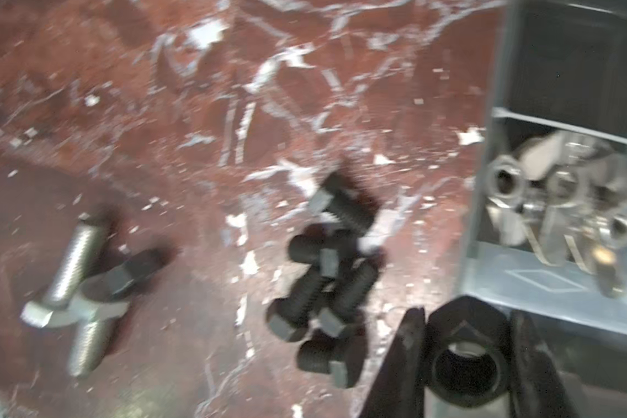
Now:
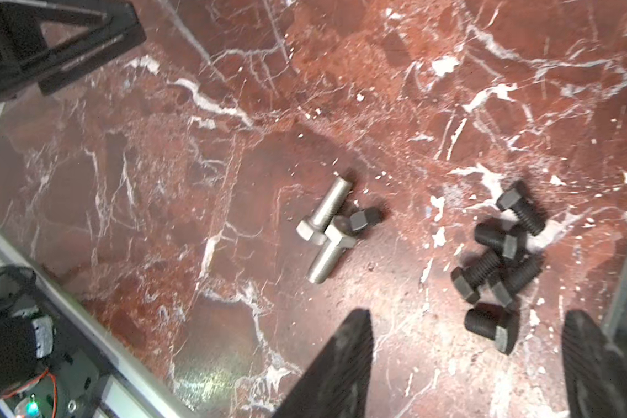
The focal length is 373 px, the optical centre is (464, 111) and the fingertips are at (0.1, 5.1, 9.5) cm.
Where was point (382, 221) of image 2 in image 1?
[166, 264]
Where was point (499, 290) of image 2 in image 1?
[326, 318]
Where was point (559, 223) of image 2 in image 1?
[394, 210]
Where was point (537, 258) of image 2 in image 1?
[372, 261]
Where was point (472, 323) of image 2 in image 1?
[305, 361]
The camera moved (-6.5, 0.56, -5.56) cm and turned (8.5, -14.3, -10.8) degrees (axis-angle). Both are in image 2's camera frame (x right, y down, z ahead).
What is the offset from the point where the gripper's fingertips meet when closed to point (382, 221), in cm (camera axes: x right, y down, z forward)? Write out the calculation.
Same point in image 1: (166, 264)
Lens distortion: small
Corrected for the turn = (166, 264) rotated by (-8.5, 14.3, 10.8) degrees = (259, 256)
Disparity in x = 259 - 382 = -123 px
Pixels from centre = 259 - 464 = -205 px
Depth = (focal length * move right - pixels from centre * move ahead) / disparity = (373 * (-6.5) - (-205) * (-5.56)) / (-123) = (-2424.5 - 1139.8) / (-123) = -3564.3 / (-123) = 29.0 cm
Right of the camera: about -6.3 cm
Down from the camera: about 7.9 cm
From the fingertips = (right, down, depth) - fingertips = (-6.3, 7.9, 29.0) - (0.1, 5.1, 9.5) = (-6.4, 2.8, 19.5) cm
Would closing now pinch that exact spot? no
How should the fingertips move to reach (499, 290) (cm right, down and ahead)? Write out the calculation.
Same point in image 1: (326, 318)
Lens distortion: small
Corrected for the turn = (326, 318) rotated by (-8.5, 14.3, 10.8) degrees = (375, 355)
Disparity in x = 375 - 499 = -124 px
Pixels from centre = 375 - 464 = -89 px
Depth = (focal length * move right - pixels from centre * move ahead) / disparity = (373 * (-6.5) - (-89) * (-5.56)) / (-124) = (-2424.5 - 494.84) / (-124) = -2919.34 / (-124) = 23.5 cm
Right of the camera: about 2.2 cm
Down from the camera: about 10.5 cm
From the fingertips = (right, down, depth) - fingertips = (2.2, 10.5, 23.5) - (0.1, 5.1, 9.5) = (2.1, 5.4, 14.0) cm
Would closing now pinch that exact spot? no
